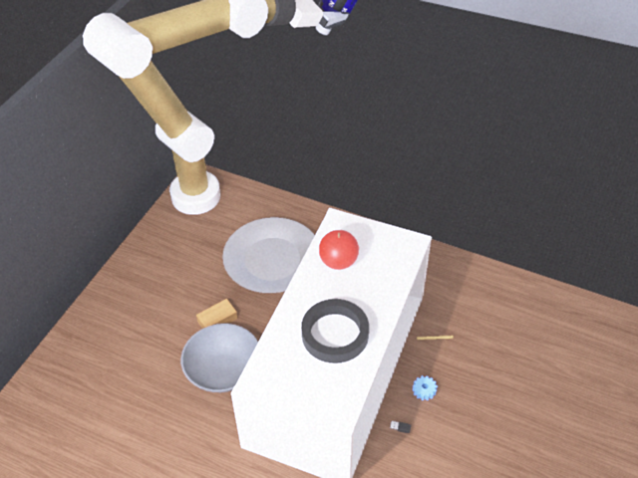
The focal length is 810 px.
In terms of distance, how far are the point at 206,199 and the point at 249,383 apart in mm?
539

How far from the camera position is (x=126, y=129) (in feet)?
5.198

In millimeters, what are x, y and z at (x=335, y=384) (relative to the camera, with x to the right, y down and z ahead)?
(24, 214, 1187)

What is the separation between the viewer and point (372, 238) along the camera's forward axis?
1.372 metres

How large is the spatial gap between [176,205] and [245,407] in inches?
22.60

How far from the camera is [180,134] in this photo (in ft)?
4.917

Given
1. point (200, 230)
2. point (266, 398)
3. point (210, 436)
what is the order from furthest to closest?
point (200, 230)
point (210, 436)
point (266, 398)

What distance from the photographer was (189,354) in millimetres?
1396

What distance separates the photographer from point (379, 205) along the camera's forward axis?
2947mm

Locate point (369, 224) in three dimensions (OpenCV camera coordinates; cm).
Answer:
(8.6, -2.5, 139.2)

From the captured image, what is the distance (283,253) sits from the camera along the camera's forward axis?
1.571 meters

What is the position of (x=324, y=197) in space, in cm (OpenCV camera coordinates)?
(2.0, -15.2, 297.6)

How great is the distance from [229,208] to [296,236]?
16.3cm

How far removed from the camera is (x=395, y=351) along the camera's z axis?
4.635 feet

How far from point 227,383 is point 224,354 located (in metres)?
0.061

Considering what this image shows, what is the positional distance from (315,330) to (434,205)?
1764 millimetres

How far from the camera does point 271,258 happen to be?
1563 millimetres

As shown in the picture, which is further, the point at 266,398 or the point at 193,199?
the point at 193,199

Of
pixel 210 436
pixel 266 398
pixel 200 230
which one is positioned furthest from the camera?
pixel 200 230

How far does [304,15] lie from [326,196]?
1.482m

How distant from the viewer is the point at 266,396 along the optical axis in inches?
46.29
